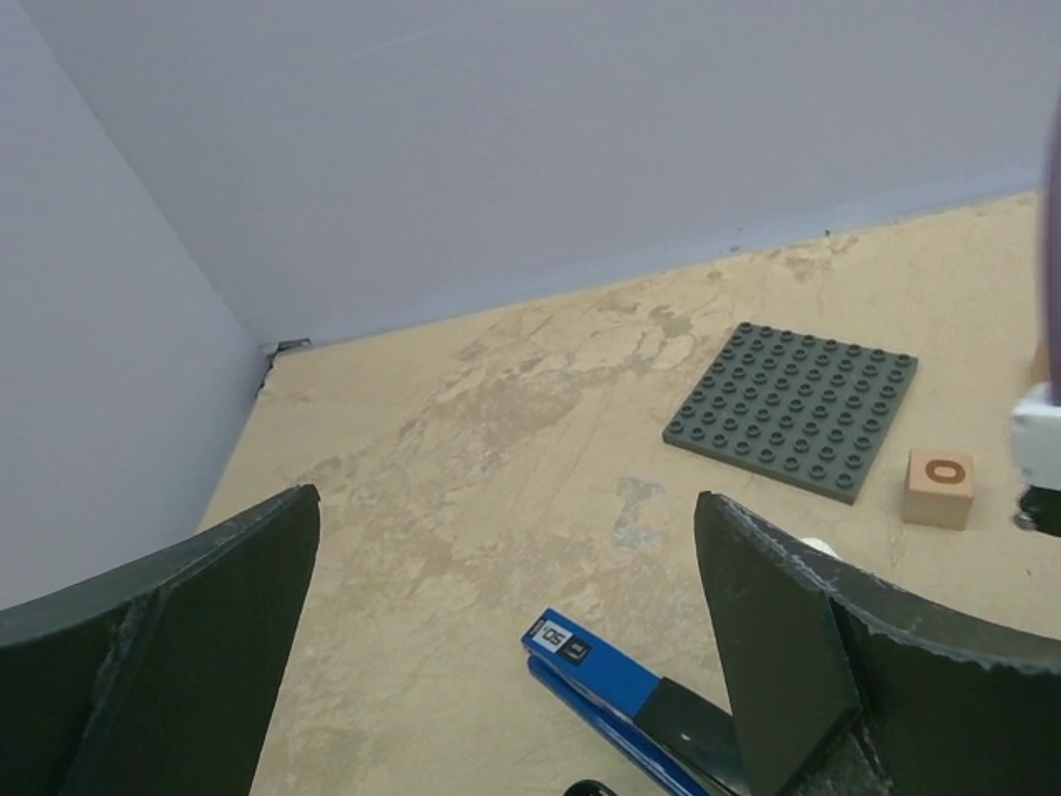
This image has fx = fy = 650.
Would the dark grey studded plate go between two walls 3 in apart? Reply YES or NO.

NO.

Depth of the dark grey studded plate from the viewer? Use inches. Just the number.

16.9

